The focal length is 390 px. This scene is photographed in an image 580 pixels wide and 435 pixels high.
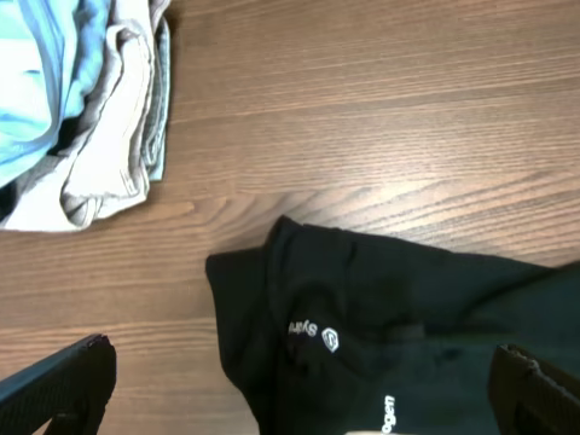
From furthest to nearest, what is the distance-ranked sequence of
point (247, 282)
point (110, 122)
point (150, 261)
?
1. point (150, 261)
2. point (247, 282)
3. point (110, 122)

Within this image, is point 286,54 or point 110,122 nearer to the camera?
point 110,122

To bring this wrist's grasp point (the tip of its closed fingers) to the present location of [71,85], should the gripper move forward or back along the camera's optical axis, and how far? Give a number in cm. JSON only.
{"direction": "forward", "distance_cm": 20.6}

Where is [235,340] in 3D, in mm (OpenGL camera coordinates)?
(-53, -120, -387)

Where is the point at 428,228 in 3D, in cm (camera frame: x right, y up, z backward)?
(14.3, -1.2, -40.0)

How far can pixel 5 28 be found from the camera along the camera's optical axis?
0.926ft

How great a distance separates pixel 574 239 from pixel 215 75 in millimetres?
414

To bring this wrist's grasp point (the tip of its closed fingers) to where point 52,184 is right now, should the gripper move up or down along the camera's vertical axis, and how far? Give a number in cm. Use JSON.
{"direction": "up", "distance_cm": 6.1}

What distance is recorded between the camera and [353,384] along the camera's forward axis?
35.4 cm

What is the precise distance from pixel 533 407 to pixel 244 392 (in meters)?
0.346

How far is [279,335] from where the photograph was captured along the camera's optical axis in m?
0.377

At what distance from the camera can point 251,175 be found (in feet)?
1.377

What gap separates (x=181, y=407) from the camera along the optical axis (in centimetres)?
40.6

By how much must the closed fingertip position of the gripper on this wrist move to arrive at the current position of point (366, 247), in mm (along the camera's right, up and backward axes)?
(74, 4, -295)

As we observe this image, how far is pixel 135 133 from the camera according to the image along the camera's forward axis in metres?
0.349

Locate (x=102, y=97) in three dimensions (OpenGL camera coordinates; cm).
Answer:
(-16.2, 10.4, -34.5)

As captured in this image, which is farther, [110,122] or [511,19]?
[511,19]

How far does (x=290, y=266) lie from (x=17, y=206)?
24.3 centimetres

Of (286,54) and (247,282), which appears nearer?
(247,282)

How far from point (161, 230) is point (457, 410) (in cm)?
34.3

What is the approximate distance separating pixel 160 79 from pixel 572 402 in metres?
0.419

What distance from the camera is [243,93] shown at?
0.428 metres

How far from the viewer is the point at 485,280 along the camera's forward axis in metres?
0.377

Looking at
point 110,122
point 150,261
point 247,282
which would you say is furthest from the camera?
point 150,261

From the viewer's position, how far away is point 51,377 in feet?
0.242

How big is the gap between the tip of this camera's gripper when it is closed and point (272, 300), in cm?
28.8

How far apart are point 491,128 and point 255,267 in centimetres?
28.4
